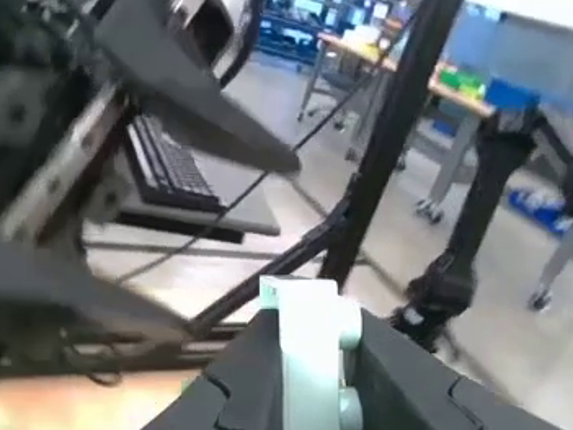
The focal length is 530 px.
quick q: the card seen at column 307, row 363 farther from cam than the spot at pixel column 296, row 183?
no
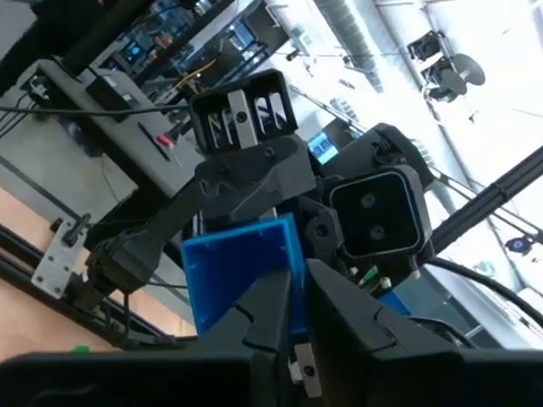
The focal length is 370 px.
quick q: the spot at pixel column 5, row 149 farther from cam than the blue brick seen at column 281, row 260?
yes
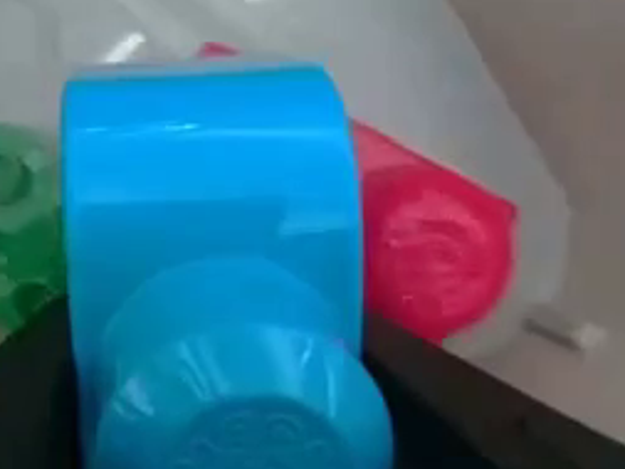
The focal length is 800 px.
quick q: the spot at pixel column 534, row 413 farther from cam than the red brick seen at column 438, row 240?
no
